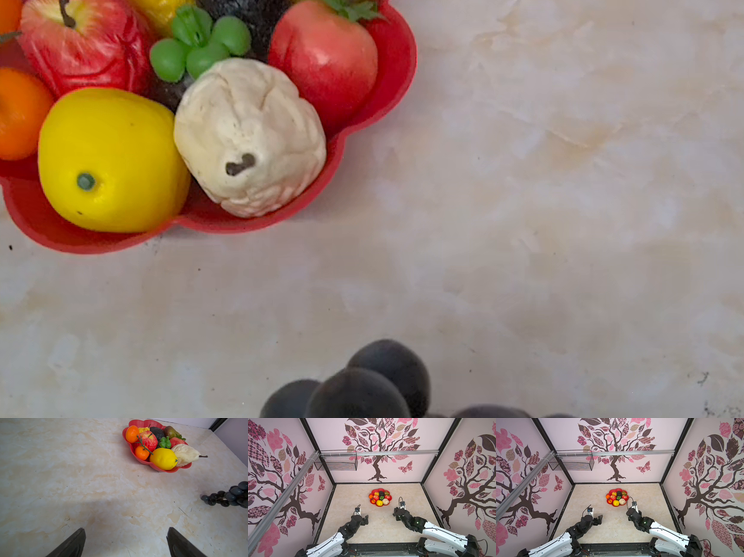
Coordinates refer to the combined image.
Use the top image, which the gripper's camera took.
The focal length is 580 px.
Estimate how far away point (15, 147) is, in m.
0.289
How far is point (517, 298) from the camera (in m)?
0.295
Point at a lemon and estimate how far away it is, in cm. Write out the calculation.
Location: (113, 160)
Edge pixels: (113, 89), (113, 232)
Apparent size = 232 - 89 = 143 px
Actual size ≈ 6.2 cm
Distance = focal length × actual size / apparent size = 580 × 6.2 / 143 = 25.1 cm
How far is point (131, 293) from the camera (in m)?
0.301
